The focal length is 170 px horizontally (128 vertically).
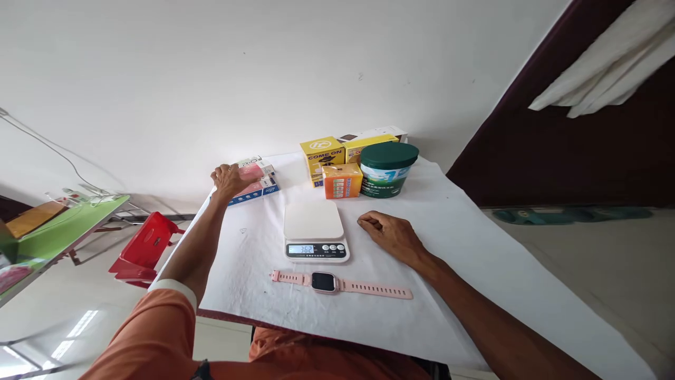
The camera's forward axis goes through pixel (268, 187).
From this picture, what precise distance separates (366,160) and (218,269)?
0.471 metres

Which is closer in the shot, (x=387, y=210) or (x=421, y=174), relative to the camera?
(x=387, y=210)

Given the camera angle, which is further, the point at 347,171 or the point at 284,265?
the point at 347,171

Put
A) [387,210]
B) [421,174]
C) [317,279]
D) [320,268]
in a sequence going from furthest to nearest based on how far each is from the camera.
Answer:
[421,174] > [387,210] > [320,268] > [317,279]

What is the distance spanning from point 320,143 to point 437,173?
1.084 feet

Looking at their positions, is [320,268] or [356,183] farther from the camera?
[356,183]

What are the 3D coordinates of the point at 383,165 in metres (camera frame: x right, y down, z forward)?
(0.240, -0.062, 0.354)

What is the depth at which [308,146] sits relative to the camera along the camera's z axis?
463 millimetres

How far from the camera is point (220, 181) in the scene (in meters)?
0.447

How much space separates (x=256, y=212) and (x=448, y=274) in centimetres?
40.7

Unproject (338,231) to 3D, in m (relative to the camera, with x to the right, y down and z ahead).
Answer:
(0.150, 0.122, 0.365)

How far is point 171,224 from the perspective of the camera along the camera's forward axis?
1.082 m

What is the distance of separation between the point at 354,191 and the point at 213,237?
37.2 centimetres

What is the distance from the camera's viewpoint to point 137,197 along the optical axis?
4.429 feet

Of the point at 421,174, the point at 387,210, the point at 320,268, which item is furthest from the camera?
the point at 421,174

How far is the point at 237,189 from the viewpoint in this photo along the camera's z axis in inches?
16.68

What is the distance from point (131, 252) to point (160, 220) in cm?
24.7

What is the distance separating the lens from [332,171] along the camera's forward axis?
0.426 m

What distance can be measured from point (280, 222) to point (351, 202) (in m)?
0.204

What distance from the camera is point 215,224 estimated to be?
13.87 inches

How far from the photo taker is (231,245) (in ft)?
1.444

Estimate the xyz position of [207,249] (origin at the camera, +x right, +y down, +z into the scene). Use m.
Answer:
(-0.113, 0.151, 0.316)

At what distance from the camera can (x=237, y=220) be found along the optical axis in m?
0.503
